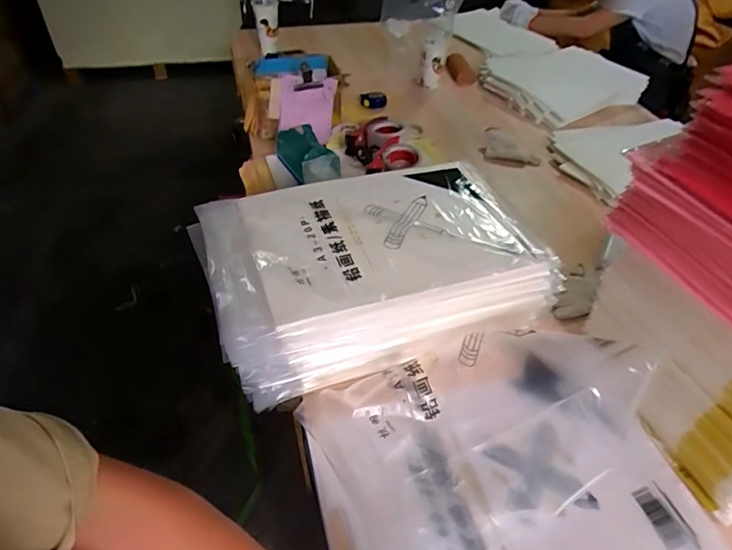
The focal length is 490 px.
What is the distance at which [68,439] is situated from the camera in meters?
0.343

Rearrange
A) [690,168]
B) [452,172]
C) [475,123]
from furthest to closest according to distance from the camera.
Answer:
1. [475,123]
2. [452,172]
3. [690,168]

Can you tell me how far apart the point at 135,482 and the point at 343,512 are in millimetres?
330

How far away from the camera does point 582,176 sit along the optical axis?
116.3cm

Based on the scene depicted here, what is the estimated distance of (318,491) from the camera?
65.2cm

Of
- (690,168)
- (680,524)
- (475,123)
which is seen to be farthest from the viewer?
(475,123)

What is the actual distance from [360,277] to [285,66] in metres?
0.786

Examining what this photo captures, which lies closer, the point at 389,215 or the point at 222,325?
the point at 222,325

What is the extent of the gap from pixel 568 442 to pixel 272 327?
0.451 metres

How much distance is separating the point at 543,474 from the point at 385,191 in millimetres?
486

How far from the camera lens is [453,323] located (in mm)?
732

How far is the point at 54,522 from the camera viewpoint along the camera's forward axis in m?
0.306

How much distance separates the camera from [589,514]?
2.121ft

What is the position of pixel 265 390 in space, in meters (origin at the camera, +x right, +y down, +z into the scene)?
(-0.139, 0.159, 0.679)

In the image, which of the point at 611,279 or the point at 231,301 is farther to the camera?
the point at 611,279

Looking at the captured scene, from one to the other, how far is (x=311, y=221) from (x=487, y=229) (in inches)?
10.96

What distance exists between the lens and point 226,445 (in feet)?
4.878

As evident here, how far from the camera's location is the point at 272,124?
1.204 metres

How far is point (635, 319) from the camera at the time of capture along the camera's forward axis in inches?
27.44

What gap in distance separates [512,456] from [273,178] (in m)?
0.772

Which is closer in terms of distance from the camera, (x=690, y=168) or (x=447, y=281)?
(x=690, y=168)

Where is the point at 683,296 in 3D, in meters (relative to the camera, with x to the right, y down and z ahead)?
(0.410, 0.028, 0.634)

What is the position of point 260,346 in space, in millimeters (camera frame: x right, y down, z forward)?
(-132, 89, 614)
